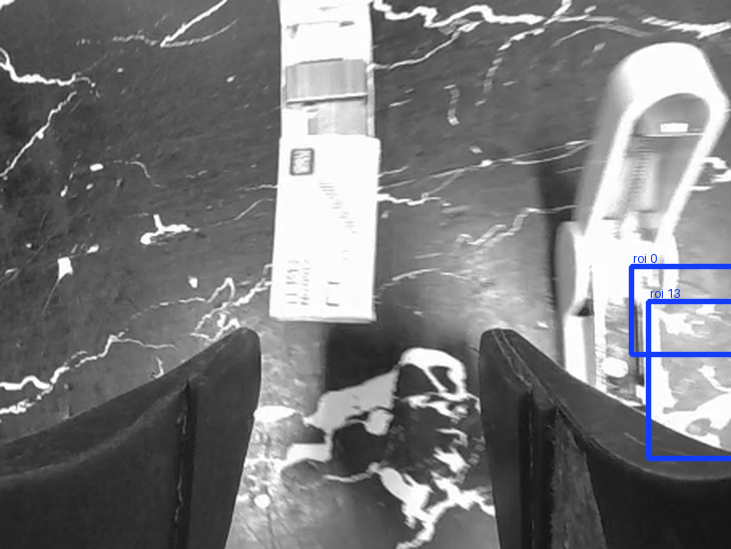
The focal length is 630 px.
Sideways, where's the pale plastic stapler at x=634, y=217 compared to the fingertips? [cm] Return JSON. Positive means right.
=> {"right_cm": 7.3}
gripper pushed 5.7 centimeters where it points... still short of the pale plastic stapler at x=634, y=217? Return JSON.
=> {"answer": false}
